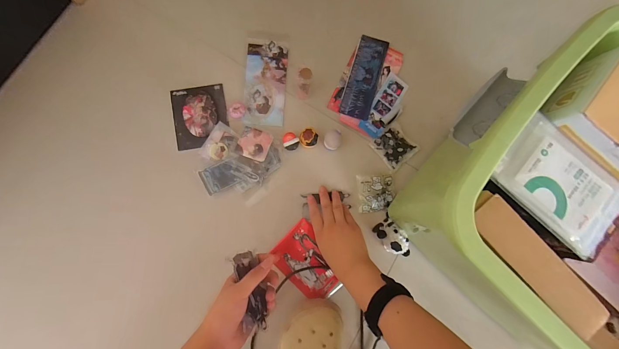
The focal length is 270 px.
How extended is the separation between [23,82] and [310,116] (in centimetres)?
55.8

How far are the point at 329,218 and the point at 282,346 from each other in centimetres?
21.6

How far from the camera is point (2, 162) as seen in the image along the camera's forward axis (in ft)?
1.739

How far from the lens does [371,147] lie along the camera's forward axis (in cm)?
51.5

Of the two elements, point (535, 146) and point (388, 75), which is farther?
point (388, 75)

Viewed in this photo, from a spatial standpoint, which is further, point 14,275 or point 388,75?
point 14,275

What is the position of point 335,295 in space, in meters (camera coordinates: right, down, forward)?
(0.048, 0.223, 0.489)

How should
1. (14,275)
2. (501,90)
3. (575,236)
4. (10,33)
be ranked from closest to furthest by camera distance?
(575,236)
(501,90)
(10,33)
(14,275)

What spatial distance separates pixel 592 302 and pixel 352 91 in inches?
17.28

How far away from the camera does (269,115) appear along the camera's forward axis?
51.7 cm

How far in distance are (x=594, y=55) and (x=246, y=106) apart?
503 mm

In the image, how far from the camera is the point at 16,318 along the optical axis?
625mm

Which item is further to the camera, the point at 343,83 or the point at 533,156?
the point at 343,83

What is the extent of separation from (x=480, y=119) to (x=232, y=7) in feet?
1.899

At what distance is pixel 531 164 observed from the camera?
0.934 feet

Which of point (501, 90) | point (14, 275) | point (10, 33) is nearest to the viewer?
point (501, 90)

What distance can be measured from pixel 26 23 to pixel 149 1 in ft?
0.707

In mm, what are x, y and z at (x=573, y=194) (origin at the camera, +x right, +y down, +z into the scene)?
(284, 21, 285)

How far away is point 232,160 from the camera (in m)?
0.483

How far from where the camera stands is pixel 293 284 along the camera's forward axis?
0.473 meters

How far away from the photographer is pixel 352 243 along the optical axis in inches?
16.15

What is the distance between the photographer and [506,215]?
0.832 ft

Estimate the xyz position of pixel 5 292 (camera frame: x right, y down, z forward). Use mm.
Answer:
(-692, 268, 604)
